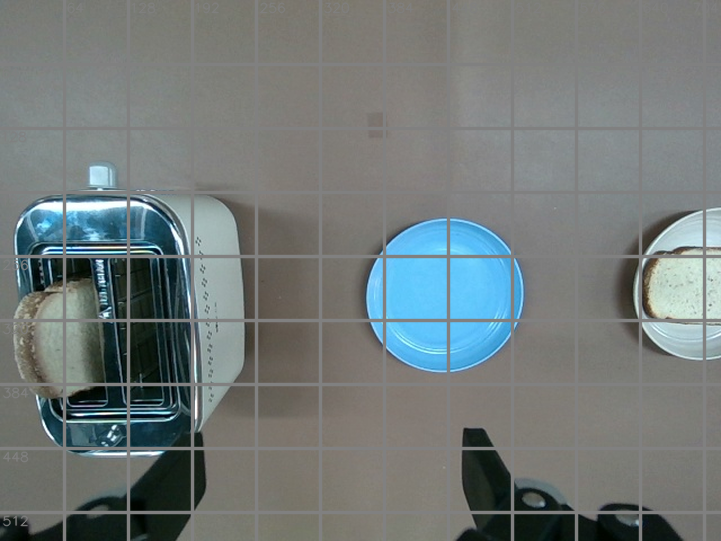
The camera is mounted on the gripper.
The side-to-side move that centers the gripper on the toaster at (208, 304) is 5.6 in to the left.
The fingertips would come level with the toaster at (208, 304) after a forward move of 10.4 in.
